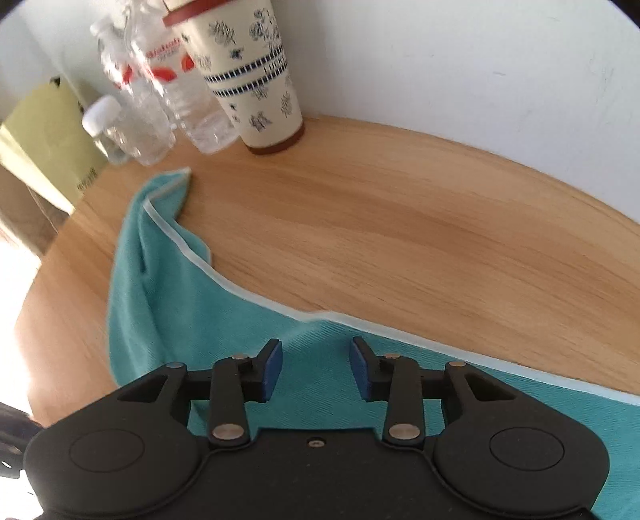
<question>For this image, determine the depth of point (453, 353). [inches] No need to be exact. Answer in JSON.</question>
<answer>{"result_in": 7}</answer>
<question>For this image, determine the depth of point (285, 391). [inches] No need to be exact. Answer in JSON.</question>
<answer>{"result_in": 6}</answer>
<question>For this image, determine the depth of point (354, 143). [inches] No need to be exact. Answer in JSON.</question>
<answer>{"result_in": 10}</answer>
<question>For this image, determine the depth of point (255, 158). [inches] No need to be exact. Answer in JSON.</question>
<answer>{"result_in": 12}</answer>
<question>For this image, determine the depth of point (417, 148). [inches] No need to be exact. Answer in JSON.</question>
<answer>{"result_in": 10}</answer>
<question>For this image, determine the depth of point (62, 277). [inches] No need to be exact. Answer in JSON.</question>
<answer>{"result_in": 13}</answer>
